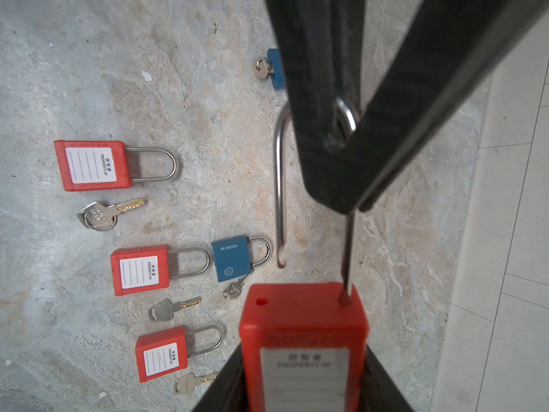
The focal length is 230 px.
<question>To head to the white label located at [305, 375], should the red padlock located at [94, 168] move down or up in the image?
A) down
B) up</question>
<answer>A</answer>
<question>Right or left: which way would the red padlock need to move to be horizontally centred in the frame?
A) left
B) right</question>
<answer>B</answer>
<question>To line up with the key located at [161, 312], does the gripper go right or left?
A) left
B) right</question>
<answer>A</answer>
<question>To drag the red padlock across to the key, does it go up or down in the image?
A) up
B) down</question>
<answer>B</answer>
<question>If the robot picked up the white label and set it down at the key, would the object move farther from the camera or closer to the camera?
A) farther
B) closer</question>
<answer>A</answer>
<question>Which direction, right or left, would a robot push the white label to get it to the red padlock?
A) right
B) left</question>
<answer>B</answer>
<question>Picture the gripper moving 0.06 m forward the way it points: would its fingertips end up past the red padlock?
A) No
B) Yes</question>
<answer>A</answer>
